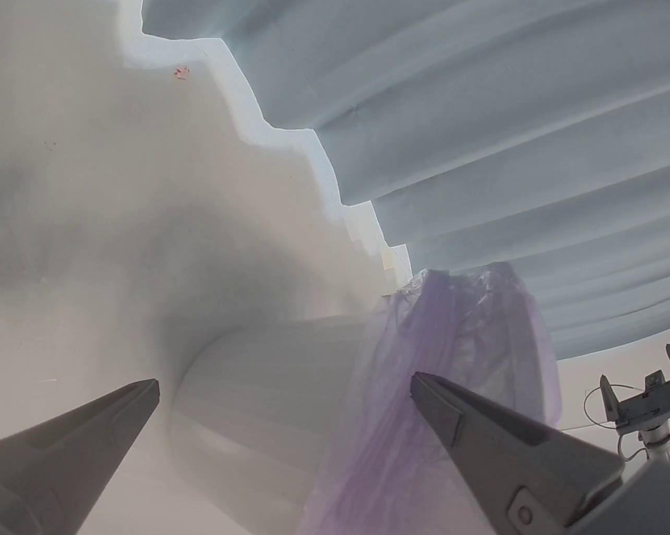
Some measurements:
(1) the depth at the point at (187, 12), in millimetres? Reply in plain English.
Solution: The estimated depth of the point at (187, 12) from the camera is 198 mm.
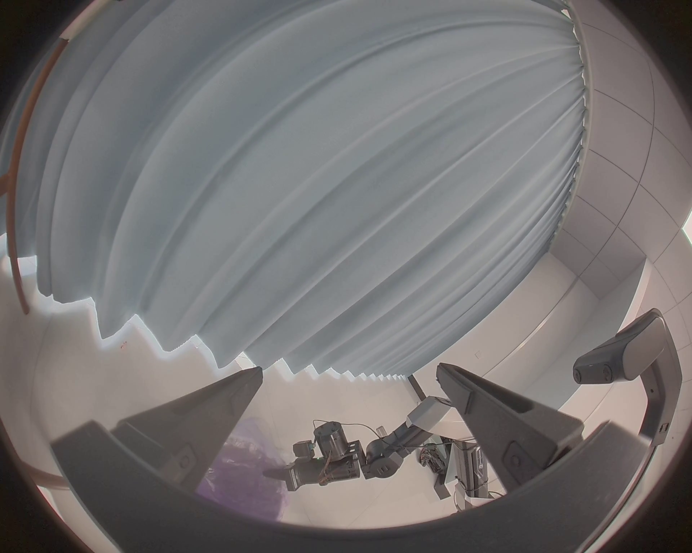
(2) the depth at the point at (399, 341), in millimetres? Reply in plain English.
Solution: The estimated depth of the point at (399, 341) from the camera is 1183 mm.
